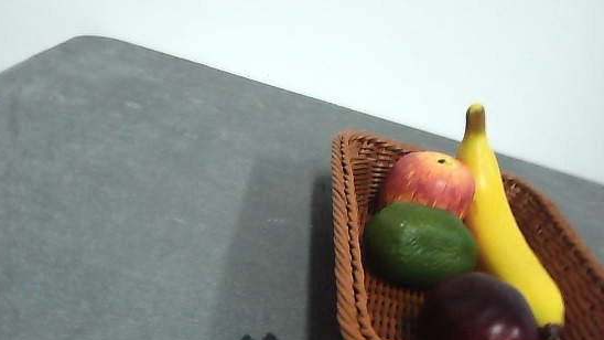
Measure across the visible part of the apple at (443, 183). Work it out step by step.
Actual span ≈ 6.5 cm
Endpoints: (387, 174), (474, 189)
Span in the image = sqrt((474 - 387)^2 + (189 - 174)^2) = 88 px
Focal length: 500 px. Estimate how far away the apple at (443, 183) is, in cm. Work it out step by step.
Depth = focal length * actual span / span in the image = 500 * 6.5 / 88 = 36.9 cm
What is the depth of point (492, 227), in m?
0.38
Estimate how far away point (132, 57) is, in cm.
64.9
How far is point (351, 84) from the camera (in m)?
0.69
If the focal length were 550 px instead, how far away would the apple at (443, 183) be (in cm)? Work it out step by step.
Depth = focal length * actual span / span in the image = 550 * 6.5 / 88 = 40.6 cm
